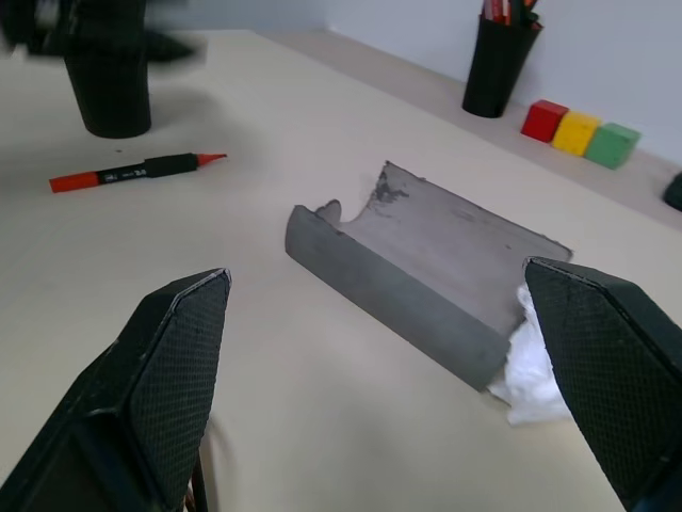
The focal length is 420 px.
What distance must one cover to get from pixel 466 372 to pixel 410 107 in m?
0.446

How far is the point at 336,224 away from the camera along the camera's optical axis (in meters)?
0.320

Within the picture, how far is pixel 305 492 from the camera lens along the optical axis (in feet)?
0.580

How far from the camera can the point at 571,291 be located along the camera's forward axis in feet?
0.268

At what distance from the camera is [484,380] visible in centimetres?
22.4

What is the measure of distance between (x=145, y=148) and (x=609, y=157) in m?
0.524

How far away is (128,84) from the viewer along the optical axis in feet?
1.232

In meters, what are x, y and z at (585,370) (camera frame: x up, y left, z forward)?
(-0.021, -0.045, 0.077)

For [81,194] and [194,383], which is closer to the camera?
[194,383]

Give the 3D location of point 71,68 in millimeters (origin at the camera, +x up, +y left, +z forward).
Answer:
(156, 224, 352)

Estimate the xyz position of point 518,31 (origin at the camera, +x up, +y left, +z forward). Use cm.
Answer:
(27.6, -22.4, 52.3)

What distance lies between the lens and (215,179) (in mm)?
362

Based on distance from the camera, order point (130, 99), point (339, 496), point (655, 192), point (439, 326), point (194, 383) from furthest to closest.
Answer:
point (655, 192) > point (130, 99) > point (439, 326) > point (339, 496) > point (194, 383)

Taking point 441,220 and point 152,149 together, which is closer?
point 441,220

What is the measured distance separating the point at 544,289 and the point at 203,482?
151 mm

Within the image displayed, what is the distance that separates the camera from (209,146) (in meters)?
0.409

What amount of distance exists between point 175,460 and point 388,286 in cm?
18.9

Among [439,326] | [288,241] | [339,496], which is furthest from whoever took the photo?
[288,241]

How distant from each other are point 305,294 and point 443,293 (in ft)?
0.309

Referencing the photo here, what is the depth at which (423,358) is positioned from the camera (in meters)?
0.243

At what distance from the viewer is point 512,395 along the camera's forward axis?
0.227 m

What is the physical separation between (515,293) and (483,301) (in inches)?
0.96
